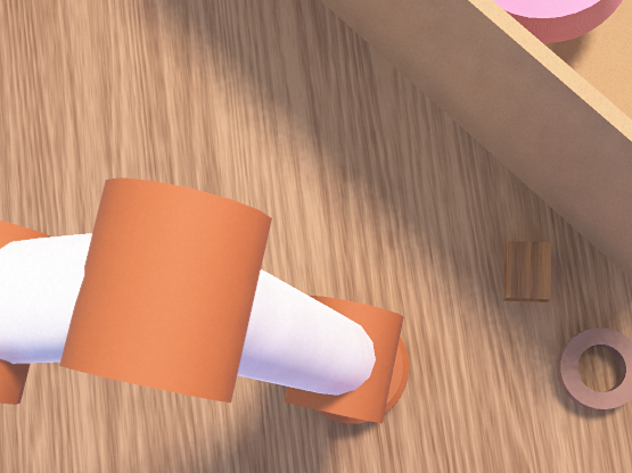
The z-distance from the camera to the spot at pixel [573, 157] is 61.7 centimetres.
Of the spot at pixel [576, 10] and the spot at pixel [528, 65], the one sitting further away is the spot at pixel [576, 10].
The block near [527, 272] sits 71.9 centimetres from the camera.
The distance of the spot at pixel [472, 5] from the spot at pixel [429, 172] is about 22.2 centimetres.
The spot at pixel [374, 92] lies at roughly 77.0 centimetres from the camera.
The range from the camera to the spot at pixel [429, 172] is 75.6 centimetres.
